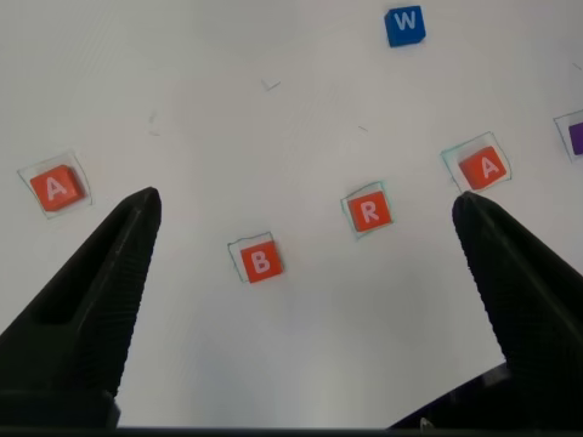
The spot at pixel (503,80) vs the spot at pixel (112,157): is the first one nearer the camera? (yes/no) no
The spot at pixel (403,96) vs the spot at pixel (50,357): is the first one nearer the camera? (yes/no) no
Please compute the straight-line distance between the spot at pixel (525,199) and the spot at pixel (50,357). approximately 41.6 cm
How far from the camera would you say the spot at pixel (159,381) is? approximately 33.4 cm
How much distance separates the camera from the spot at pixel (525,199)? approximately 38.4 cm
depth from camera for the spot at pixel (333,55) approximately 35.9 cm
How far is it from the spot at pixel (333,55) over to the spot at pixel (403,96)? approximately 7.6 cm
